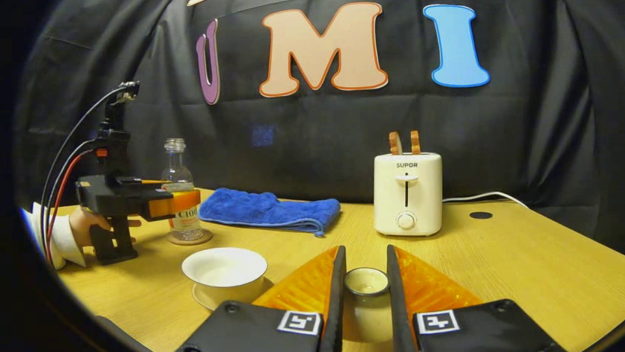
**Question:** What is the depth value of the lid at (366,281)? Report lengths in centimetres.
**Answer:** 12.2 centimetres from the camera.

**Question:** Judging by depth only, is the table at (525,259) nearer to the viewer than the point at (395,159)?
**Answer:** Yes.

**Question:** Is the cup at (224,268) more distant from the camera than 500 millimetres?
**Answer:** No.

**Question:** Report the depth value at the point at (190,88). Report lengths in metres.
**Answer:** About 0.791 metres from the camera.

